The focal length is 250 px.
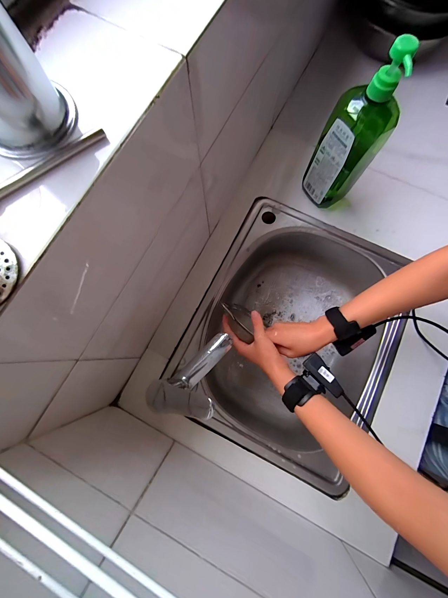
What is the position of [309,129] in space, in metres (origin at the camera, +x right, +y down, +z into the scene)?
(0.254, -0.506, 0.736)

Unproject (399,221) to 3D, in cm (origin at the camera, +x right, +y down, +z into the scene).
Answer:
(40.5, -17.8, 56.9)

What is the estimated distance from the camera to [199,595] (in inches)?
8.23

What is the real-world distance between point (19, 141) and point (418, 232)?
2.372ft

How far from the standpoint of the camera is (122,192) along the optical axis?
55.4cm

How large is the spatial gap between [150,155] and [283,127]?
1.387ft

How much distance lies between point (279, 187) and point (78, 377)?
0.645 meters

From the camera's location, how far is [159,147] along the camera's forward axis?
1.855 ft

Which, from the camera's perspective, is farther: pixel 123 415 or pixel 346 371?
pixel 346 371

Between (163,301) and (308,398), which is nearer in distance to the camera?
(308,398)

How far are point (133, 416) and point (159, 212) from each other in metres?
0.455

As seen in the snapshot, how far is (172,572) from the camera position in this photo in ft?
0.706

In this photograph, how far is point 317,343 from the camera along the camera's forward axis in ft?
1.302

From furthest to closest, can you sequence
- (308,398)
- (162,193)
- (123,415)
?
(162,193) → (123,415) → (308,398)

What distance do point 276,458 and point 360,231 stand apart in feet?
1.627

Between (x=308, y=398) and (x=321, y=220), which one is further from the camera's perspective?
(x=321, y=220)

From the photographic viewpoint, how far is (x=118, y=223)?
0.553 metres

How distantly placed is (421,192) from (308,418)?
1.894 ft

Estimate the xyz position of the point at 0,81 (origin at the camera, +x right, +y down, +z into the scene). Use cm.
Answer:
(-14.7, -14.3, 16.2)

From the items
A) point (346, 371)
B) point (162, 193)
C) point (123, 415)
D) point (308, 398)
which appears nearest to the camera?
point (308, 398)

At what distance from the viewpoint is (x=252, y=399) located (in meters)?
0.589

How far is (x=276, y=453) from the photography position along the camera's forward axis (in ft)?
1.487

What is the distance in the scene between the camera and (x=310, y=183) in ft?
1.734
